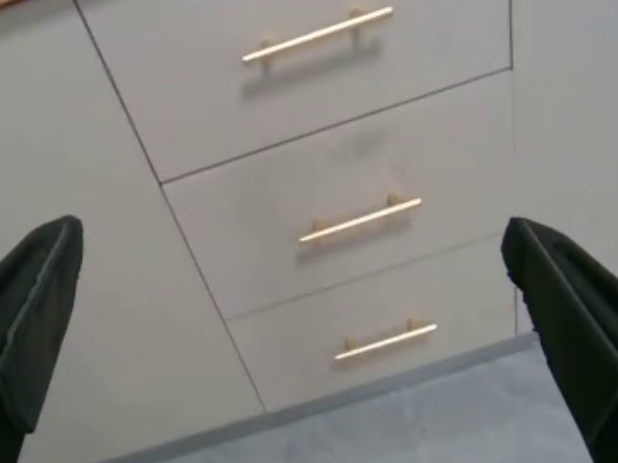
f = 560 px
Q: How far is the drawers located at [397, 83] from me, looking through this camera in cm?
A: 62.2
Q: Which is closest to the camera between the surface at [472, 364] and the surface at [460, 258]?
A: surface at [460, 258]
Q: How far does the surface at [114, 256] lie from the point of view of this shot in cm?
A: 65.0
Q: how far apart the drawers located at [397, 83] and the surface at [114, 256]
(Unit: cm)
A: 37.9
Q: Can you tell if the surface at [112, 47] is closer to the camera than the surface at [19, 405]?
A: No
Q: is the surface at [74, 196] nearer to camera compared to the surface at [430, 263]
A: Yes
